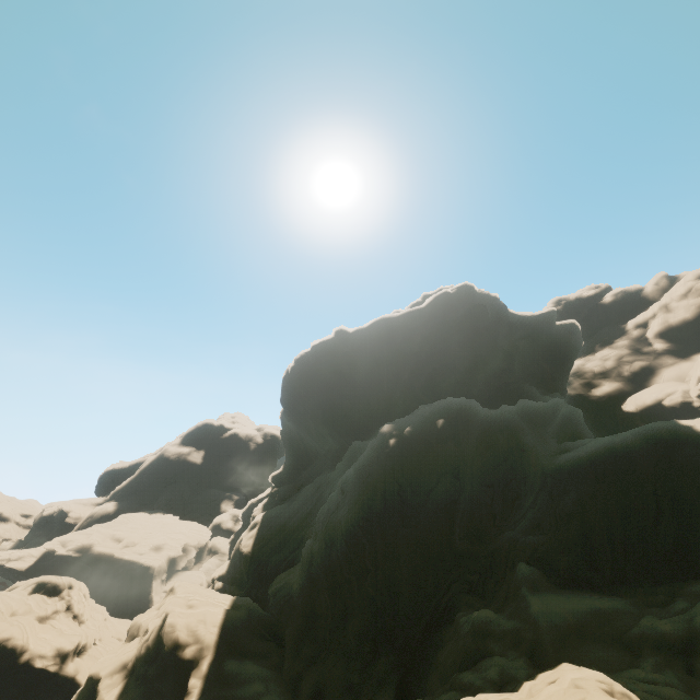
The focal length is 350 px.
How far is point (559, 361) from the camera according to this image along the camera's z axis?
5631cm

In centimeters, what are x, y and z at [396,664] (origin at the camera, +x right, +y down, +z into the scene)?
(316, 2137, 2378)

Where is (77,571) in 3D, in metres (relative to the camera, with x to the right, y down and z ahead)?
(-51.41, 41.73, 65.94)

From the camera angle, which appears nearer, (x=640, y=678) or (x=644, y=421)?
(x=640, y=678)

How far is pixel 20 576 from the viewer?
219 feet

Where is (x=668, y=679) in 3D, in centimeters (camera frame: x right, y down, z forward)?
(1307, 1352, 1435)

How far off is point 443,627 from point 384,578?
207 inches

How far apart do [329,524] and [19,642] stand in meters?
31.5

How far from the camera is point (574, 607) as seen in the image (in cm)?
1923

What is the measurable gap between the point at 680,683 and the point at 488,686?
7670mm

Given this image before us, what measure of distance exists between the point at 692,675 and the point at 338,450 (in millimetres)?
39060

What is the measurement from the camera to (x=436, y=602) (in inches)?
1031

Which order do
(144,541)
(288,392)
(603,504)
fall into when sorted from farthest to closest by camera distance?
(144,541) → (288,392) → (603,504)

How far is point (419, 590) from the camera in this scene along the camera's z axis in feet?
83.5

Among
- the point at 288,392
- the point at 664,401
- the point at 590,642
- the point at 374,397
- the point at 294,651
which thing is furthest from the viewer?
the point at 664,401

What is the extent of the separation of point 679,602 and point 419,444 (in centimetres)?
1620

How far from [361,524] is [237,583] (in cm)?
3055

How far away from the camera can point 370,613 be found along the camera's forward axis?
81.2 feet

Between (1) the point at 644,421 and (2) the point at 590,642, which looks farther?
(1) the point at 644,421

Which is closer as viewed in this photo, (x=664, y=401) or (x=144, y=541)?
(x=664, y=401)

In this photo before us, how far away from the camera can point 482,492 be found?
26047 mm

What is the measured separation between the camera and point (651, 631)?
16938 mm

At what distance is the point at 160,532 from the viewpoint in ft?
251
